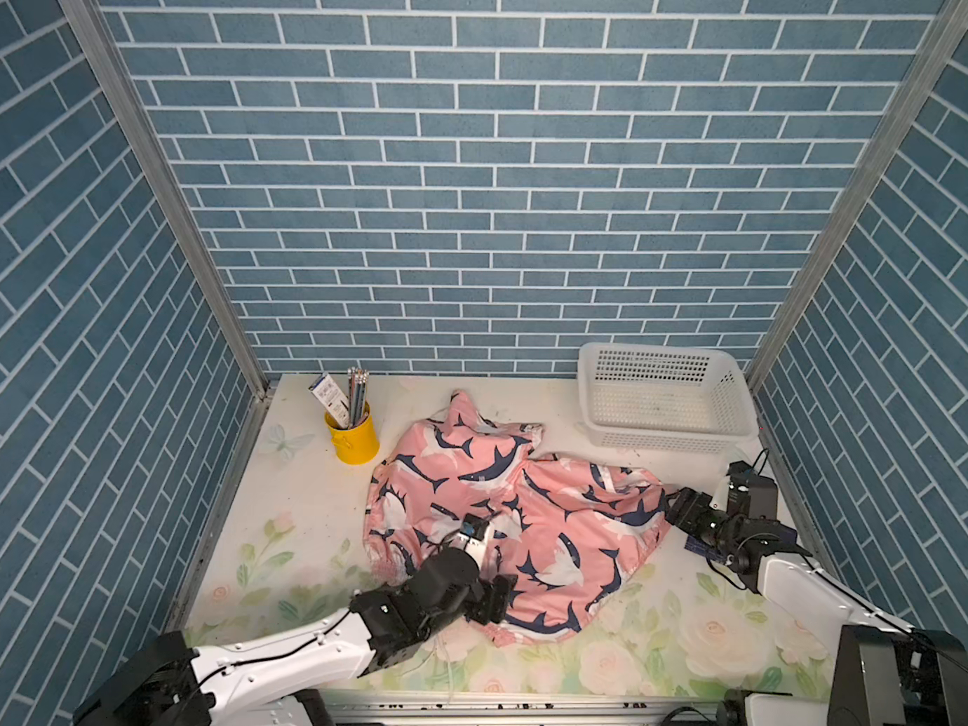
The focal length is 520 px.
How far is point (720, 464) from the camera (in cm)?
108.5
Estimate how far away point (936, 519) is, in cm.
76.5
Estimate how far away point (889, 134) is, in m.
0.824
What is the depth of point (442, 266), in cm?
102.1
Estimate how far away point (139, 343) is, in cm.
83.7
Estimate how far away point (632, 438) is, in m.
1.045
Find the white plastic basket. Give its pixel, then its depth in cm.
(645, 398), 121.4 cm
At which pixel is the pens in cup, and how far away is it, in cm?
(357, 379), 99.8 cm
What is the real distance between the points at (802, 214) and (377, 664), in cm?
103.7
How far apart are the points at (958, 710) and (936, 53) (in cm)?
87.1
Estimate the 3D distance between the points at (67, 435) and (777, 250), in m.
1.237
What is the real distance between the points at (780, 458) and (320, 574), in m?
1.008
